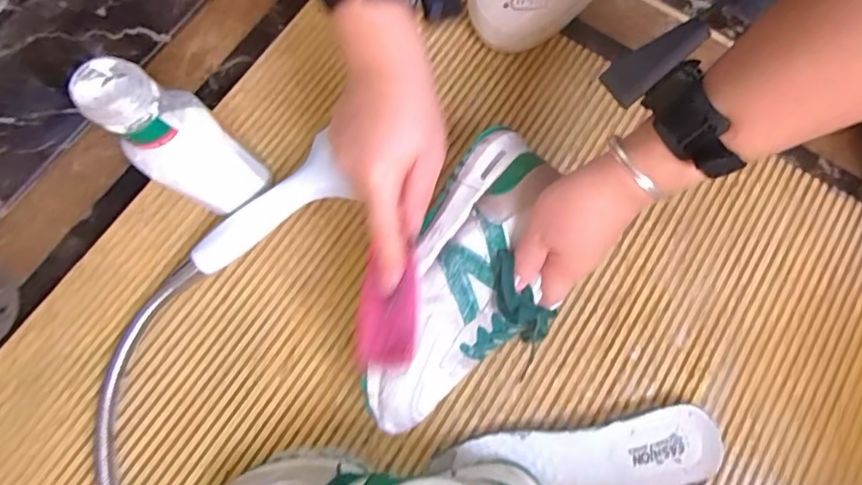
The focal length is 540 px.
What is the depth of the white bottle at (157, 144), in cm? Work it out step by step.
Edge pixels: (90, 59), (241, 205)
Actual size ≈ 16.0 cm
Size in the image = sqrt((241 - 90)^2 + (205 - 59)^2) = 210 px
Depth = focal length * actual size / size in the image = 540 * 16.0 / 210 = 41.1 cm
